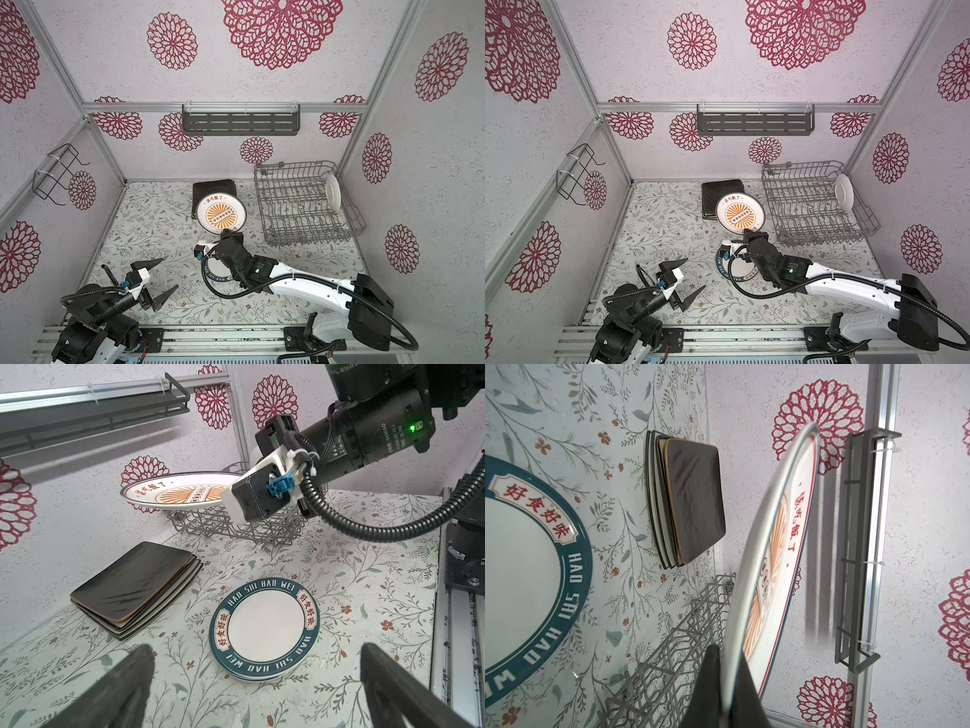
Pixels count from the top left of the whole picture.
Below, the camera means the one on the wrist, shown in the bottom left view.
1. What advance is still needed to bring the fingertips level with the sunburst plate at [175, 493]? Use inches. Return JSON.
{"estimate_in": 9.4}
2. How much do the fingers need to go left or right to get in line with the sunburst plate at [175, 493]? Use inches. Return JSON. Positive means right.
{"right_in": -4.5}
3. Is the green-rimmed plates at [265, 628] less than 28 inches from where the fingers end? Return JSON.
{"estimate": true}
